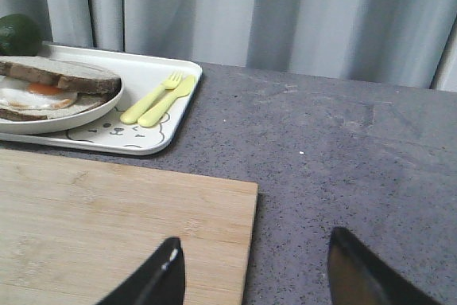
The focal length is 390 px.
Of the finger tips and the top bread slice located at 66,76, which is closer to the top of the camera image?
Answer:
the top bread slice located at 66,76
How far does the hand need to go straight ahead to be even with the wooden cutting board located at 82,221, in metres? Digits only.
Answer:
0.198
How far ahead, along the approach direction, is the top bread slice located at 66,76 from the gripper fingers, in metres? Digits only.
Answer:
0.363
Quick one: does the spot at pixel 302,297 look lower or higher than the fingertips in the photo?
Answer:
lower
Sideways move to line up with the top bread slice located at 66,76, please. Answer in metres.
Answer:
0.222 left
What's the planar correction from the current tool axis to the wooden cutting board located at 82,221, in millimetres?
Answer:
150 left, then 102 down
